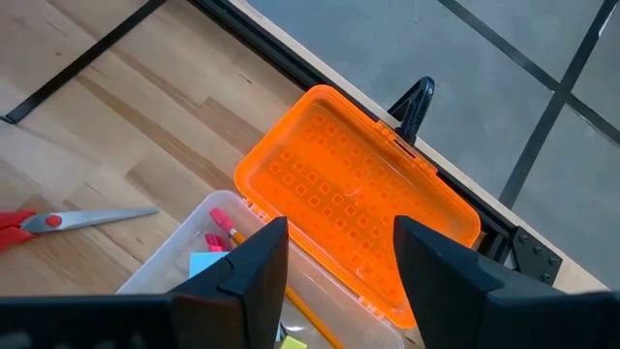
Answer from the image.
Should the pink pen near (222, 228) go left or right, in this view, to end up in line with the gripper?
right
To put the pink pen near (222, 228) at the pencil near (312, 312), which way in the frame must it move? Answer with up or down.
down
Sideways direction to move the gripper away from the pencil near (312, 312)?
right
